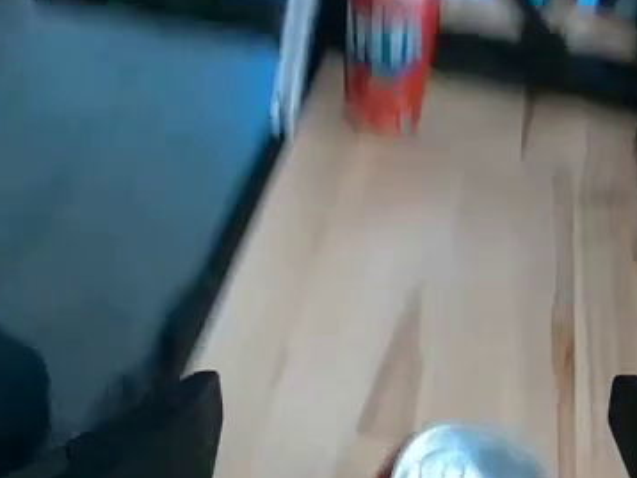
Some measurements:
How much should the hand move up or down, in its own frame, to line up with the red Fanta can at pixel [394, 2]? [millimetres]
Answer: 105 millimeters up
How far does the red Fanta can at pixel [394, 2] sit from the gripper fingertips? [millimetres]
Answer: about 349 millimeters
